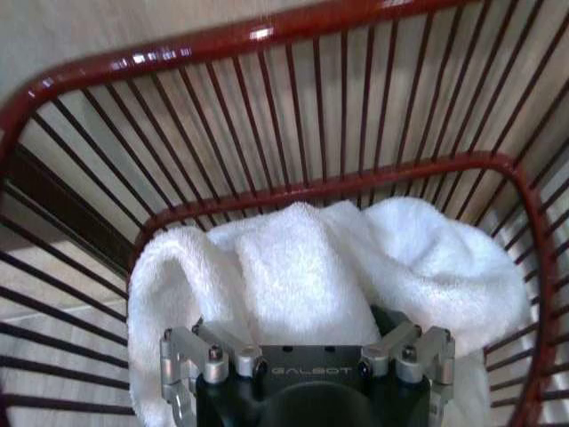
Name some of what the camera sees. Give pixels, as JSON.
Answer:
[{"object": "hamper", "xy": [267, 40]}, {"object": "towel", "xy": [302, 277]}]

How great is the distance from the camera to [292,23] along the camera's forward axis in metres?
0.181

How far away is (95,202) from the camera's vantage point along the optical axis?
30.2 centimetres
